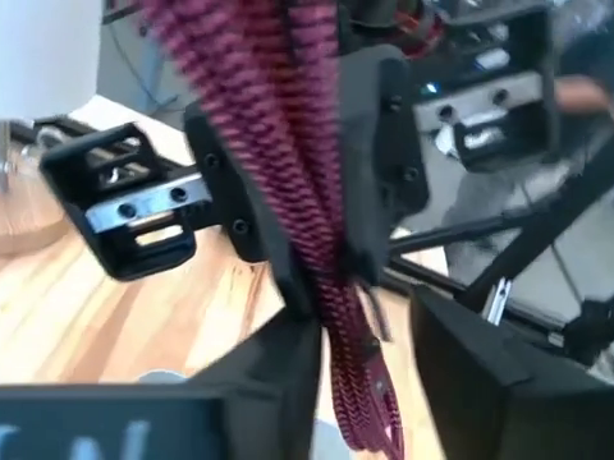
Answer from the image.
Question: Please say distance from gripper finger tip until the red strap.
Answer: 7.0 cm

Question: Please say distance from gripper finger tip until the lamp at <9, 50>.
Answer: 35.7 cm

